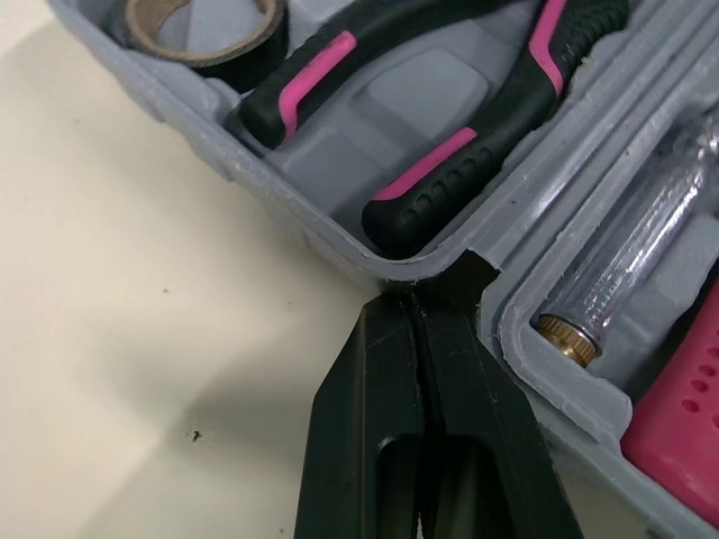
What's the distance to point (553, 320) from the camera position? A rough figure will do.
85 mm.

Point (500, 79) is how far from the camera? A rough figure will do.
115 mm.

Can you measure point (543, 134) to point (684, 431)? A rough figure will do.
64 mm.

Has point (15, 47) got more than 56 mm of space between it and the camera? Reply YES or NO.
YES.

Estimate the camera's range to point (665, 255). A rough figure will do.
97 mm.

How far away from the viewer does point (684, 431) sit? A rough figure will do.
76 mm.

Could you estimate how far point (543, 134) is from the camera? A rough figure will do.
96 mm.

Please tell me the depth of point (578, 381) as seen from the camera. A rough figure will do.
78 mm.

